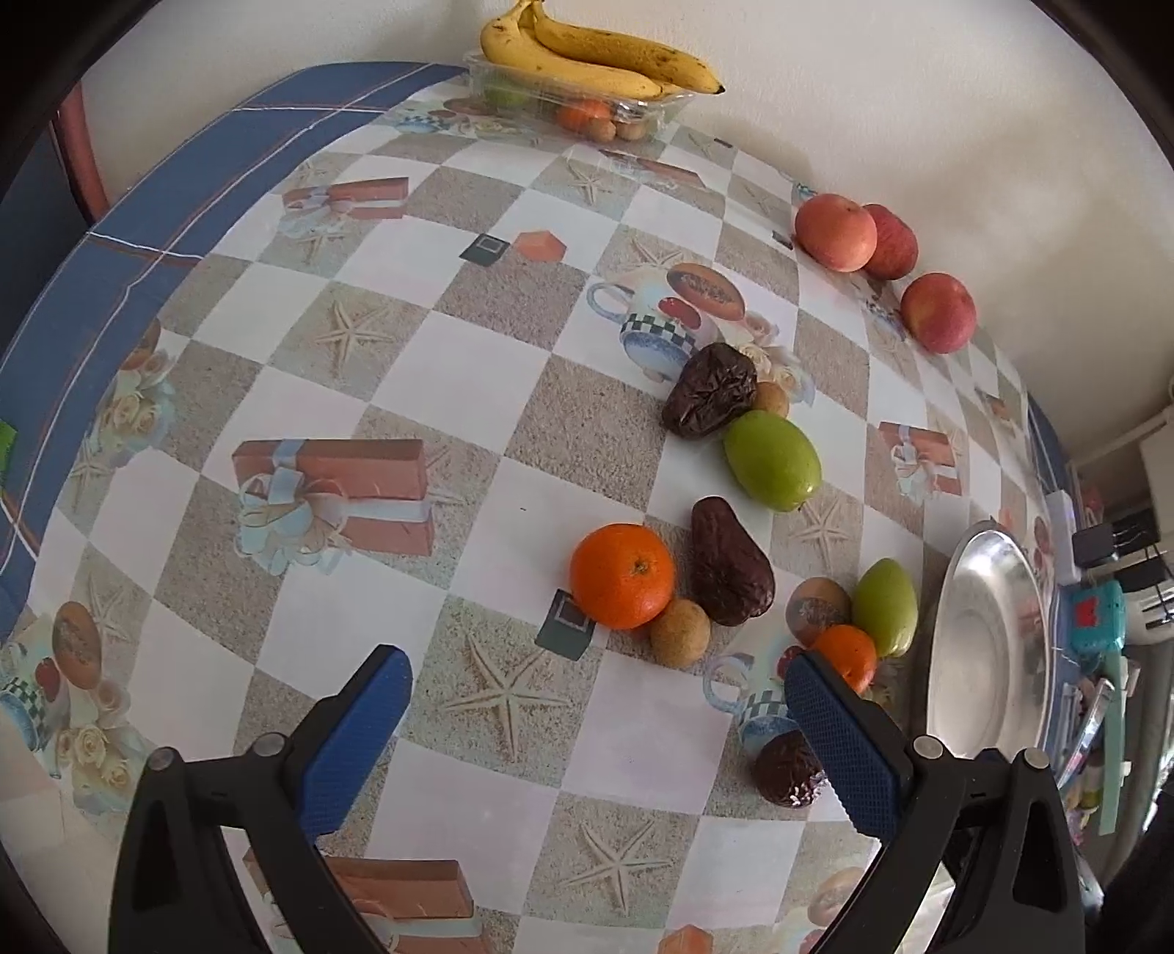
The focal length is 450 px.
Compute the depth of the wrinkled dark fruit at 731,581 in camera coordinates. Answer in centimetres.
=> ~17.0cm
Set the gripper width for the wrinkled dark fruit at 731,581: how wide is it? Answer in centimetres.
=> ~3.2cm
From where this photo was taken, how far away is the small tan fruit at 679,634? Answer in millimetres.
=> ~163mm
